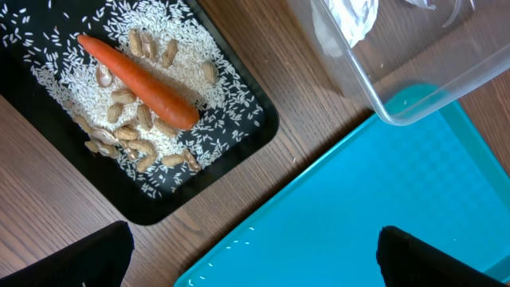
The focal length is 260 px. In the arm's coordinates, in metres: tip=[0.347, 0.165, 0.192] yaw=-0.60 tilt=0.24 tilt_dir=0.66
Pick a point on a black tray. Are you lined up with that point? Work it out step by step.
Black tray: at (253, 119)
Where the gripper would land: (241, 134)
Gap right in the picture ≈ 0.012 m
Gap up in the picture ≈ 0.016 m
Picture right, in the arm's axes = (cos(yaw), sin(yaw)) = (cos(-0.60), sin(-0.60)) = (0.825, -0.565)
Picture up, in the arm's axes = (-sin(yaw), cos(yaw)) = (0.565, 0.825)
Move = gap right × picture right + gap up × picture up = 0.012 × (0.825, -0.565) + 0.016 × (0.565, 0.825) = (0.019, 0.006) m
New position = tip + move = (0.347, 0.165) + (0.019, 0.006) = (0.366, 0.171) m
Distance to move = √(0.019² + 0.006²) = 0.01992 m
Lined up (within 0.02 m)? 0.01992 < 0.02, so yes
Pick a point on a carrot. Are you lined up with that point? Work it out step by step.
Carrot: at (139, 80)
Where the gripper would land: (241, 134)
Gap right in the picture ≈ -0.097 m
Gap up in the picture ≈ 0.057 m
Picture right, in the arm's axes = (cos(yaw), sin(yaw)) = (cos(-0.60), sin(-0.60)) = (0.825, -0.565)
Picture up, in the arm's axes = (-sin(yaw), cos(yaw)) = (0.565, 0.825)
Move = gap right × picture right + gap up × picture up = -0.097 × (0.825, -0.565) + 0.057 × (0.565, 0.825) = (-0.048, 0.102) m
New position = tip + move = (0.347, 0.165) + (-0.048, 0.102) = (0.299, 0.267) m
Distance to move = √((-0.048)² + 0.102²) = 0.113 m
Lined up (within 0.02 m)? 0.113 ≥ 0.02, so no
